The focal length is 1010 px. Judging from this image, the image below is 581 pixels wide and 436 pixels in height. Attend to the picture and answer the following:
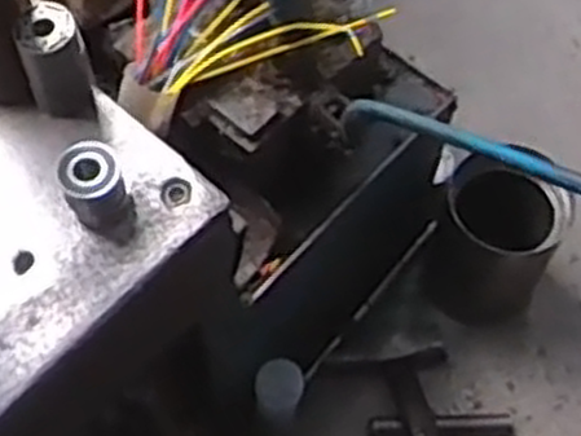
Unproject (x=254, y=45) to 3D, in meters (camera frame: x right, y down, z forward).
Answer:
(-0.028, -0.132, 0.771)

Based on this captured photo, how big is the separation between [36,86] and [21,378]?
186 millimetres

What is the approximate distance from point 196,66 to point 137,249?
18.6 centimetres

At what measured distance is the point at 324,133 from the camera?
31.26 inches

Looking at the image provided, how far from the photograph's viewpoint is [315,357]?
105.3cm

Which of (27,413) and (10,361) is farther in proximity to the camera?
(27,413)

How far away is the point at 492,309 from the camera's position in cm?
107.3

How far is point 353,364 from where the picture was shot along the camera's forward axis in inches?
40.36

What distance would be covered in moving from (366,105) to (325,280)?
0.358 m

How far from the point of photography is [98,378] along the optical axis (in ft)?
2.909

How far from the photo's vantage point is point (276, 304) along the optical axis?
3.393 ft

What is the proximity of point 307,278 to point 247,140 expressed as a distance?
0.316 meters

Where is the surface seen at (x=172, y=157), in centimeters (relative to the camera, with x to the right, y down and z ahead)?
(-7.6, -3.9, 65.0)

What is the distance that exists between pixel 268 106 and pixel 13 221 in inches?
8.28

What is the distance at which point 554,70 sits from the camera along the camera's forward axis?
3.993 ft

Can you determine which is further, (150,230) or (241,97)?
(241,97)

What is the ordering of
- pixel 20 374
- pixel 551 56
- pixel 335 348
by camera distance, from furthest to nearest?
pixel 551 56 > pixel 335 348 > pixel 20 374

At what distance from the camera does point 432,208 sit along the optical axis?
105.9cm

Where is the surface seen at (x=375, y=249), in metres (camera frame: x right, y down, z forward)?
(0.090, 0.033, 1.065)

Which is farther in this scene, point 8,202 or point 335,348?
point 335,348

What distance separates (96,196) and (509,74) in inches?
28.55

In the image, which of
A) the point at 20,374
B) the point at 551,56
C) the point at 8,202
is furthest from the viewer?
the point at 551,56

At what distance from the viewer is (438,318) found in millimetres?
1074
